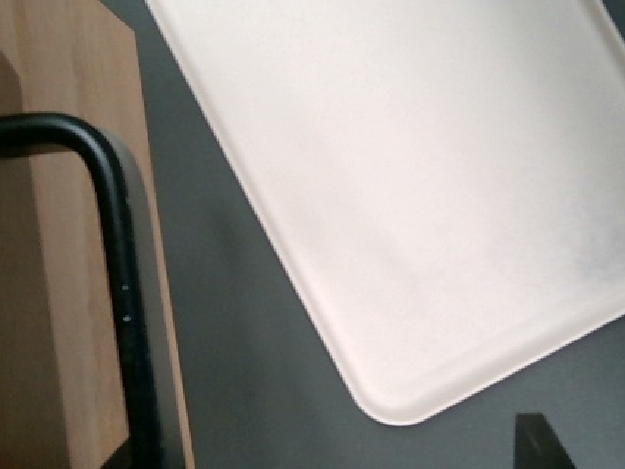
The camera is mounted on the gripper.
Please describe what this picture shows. The picture shows part of a white tray with rounded corners on a dark grey surface, beside a wooden object with a black handle.
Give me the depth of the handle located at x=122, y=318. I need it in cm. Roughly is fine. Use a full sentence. The handle located at x=122, y=318 has a depth from the camera of 12 centimeters.
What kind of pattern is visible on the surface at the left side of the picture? It has a light brown wood grain pattern.
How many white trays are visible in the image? One white tray.
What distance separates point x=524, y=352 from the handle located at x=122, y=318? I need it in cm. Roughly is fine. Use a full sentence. A string stretched from point x=524, y=352 to the handle located at x=122, y=318 would measure 31 centimeters.
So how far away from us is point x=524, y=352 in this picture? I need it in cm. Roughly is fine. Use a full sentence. The distance from the camera to point x=524, y=352 comes out to 37 centimeters.
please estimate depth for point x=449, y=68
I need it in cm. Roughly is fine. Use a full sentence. The z-distance from the camera to point x=449, y=68 is 37 centimeters.
